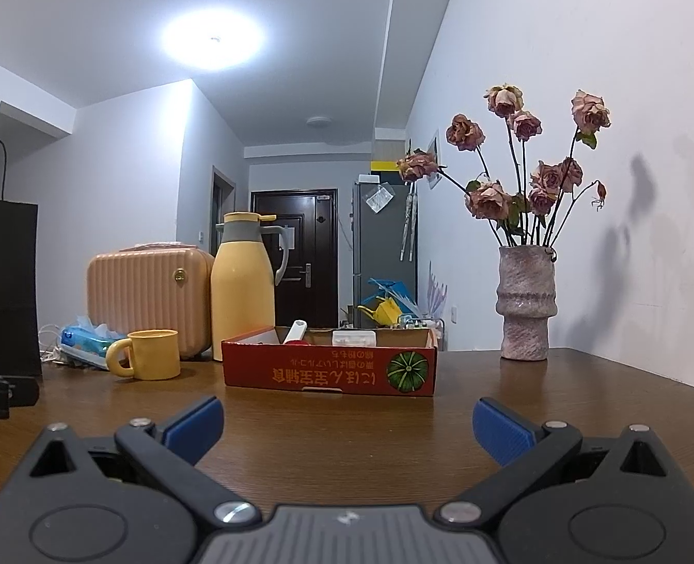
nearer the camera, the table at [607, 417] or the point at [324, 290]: table at [607, 417]
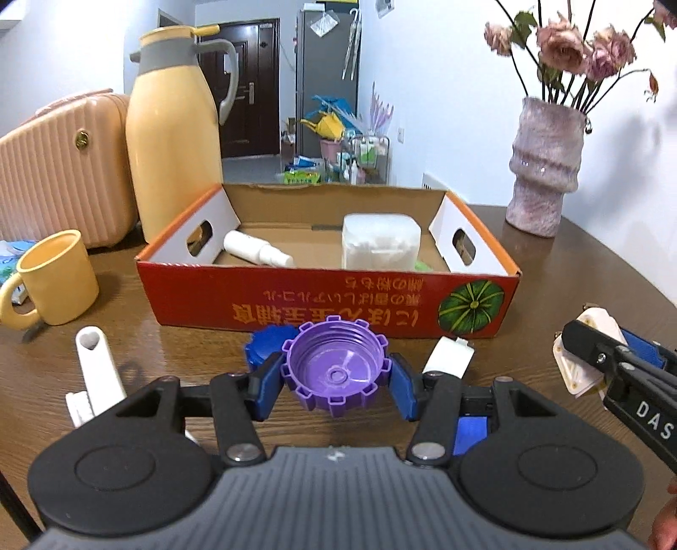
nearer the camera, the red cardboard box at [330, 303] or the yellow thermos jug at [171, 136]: red cardboard box
